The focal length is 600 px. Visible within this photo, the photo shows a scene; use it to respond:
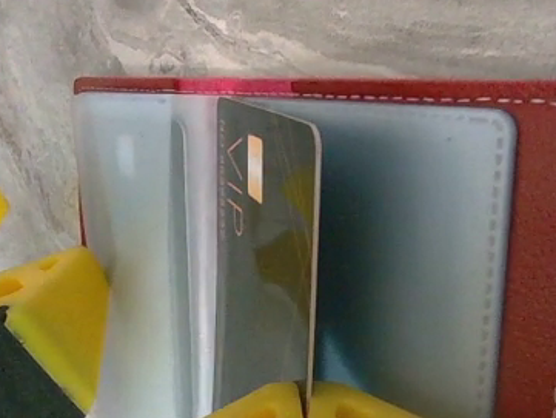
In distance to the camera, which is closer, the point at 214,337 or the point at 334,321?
the point at 334,321

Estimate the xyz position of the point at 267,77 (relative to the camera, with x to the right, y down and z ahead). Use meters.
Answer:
(-0.002, -0.027, 0.121)

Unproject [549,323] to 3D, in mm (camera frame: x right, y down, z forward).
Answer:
(34, 14, 74)

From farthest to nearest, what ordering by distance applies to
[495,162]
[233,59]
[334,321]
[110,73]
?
[110,73] → [233,59] → [334,321] → [495,162]

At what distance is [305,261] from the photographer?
0.294 ft

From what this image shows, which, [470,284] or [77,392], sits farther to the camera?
[77,392]

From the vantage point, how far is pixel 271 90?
117 mm

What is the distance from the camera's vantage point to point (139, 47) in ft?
0.537

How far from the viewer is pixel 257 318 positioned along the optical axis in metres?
0.113

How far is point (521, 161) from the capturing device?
2.93 inches

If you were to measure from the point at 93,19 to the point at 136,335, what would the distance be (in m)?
0.098

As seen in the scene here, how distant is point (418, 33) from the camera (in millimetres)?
91

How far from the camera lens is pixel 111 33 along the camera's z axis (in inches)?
6.97

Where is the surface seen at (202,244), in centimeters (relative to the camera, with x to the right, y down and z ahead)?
(-1.7, 0.8, 13.9)

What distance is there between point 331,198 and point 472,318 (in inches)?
1.18

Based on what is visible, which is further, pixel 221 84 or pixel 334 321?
pixel 221 84

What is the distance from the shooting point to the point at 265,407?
8.4 centimetres

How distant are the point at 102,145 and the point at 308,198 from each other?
0.314 ft

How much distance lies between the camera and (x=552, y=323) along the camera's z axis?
74mm

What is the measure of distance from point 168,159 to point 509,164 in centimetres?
8.8

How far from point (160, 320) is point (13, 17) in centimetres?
16.5

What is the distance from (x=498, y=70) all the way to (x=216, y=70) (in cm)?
7.1

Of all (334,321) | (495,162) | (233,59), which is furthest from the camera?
(233,59)
